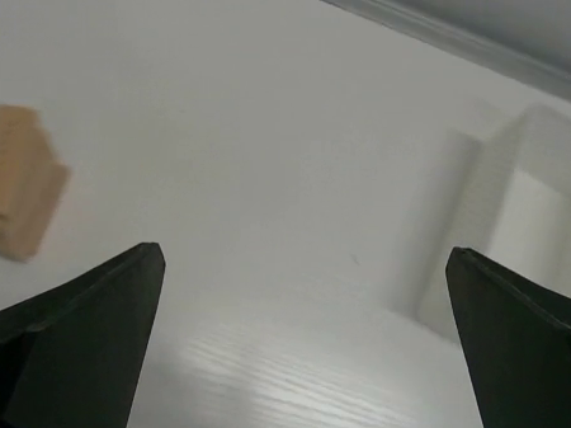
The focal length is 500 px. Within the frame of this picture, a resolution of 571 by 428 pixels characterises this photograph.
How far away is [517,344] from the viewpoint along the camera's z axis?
3.90 inches

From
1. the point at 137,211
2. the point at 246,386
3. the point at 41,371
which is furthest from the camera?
the point at 137,211

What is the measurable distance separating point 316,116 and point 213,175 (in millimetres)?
120

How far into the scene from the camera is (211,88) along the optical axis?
47.8cm

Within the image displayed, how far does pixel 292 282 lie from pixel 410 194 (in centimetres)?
14.6

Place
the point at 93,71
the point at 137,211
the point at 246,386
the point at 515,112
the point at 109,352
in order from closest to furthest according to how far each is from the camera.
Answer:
the point at 109,352 < the point at 246,386 < the point at 137,211 < the point at 93,71 < the point at 515,112

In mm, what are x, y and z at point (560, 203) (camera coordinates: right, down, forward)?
(289, -10, 509)

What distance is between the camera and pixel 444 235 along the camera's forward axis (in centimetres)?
47.4

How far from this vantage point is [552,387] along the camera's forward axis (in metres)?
0.09

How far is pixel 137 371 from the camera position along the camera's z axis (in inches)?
5.32

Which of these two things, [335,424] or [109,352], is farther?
[335,424]

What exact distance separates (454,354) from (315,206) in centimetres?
18.1

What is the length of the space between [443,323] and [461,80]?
0.27 m

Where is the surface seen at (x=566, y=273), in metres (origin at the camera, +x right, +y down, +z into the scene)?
(0.278, 0.059, 0.481)

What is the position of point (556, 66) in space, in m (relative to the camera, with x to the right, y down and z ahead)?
(0.338, -0.183, 0.594)

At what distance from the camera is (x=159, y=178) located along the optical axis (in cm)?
44.2

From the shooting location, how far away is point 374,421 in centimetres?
41.1

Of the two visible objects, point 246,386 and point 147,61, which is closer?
point 246,386

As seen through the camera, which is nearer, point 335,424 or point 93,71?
point 335,424

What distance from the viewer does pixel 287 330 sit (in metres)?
0.42

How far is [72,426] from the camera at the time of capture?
9.9cm

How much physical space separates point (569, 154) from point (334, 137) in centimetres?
24.2

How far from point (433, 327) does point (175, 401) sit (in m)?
0.22
